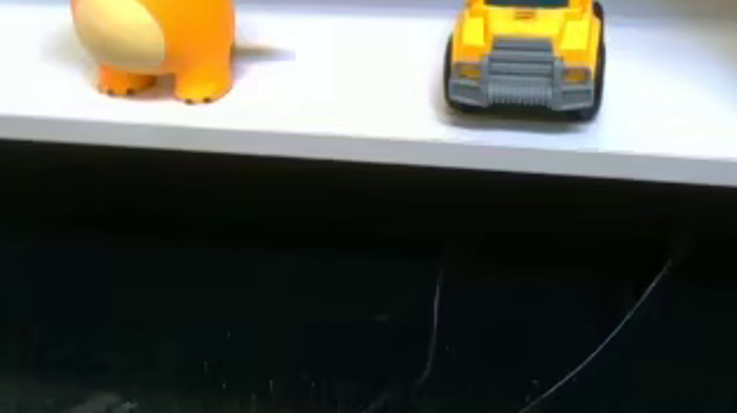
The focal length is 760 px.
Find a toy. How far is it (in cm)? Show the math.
Position in the image: (522, 59)
Edge pixels: (465, 4), (601, 15)
Size in the image = sqrt((601 - 465)**2 + (15 - 4)**2) = 136 px
Real size ~ 5.3 cm
Depth = focal length * real size / size in the image = 760 * 5.3 / 136 = 29.6 cm
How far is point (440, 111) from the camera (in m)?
0.32
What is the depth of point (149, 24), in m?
0.30
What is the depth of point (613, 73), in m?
0.35
